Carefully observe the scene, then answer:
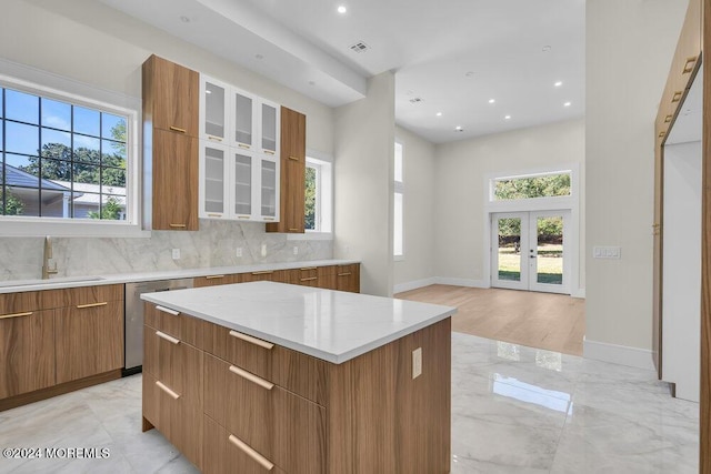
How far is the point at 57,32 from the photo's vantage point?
9.38 feet

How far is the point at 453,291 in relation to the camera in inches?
290

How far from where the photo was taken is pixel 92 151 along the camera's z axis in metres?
3.21

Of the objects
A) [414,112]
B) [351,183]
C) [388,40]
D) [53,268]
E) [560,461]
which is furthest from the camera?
[414,112]

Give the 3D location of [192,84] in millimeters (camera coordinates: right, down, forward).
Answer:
(-1657, -1549, 3402)

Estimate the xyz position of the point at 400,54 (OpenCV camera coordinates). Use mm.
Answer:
(605, -2448, 4492)

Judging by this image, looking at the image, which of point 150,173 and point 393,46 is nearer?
point 150,173

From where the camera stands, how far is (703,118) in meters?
1.13

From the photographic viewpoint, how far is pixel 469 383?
276cm

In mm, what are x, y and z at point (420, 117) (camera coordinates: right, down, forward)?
(1322, -2441, 6801)

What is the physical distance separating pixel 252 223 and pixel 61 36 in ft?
8.19

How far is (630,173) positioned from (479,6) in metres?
2.30

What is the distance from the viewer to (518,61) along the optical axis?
15.4 ft

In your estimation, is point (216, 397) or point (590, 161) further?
point (590, 161)

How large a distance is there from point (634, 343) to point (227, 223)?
445cm

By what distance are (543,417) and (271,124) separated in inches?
157

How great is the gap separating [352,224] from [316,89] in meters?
2.10

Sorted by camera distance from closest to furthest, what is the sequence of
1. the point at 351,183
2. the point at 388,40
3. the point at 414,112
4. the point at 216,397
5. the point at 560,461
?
1. the point at 216,397
2. the point at 560,461
3. the point at 388,40
4. the point at 351,183
5. the point at 414,112

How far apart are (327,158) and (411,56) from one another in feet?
6.37

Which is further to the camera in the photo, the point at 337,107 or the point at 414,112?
the point at 414,112

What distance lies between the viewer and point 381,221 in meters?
5.00

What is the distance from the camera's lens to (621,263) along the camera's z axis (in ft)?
10.3

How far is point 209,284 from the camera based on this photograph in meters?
3.29
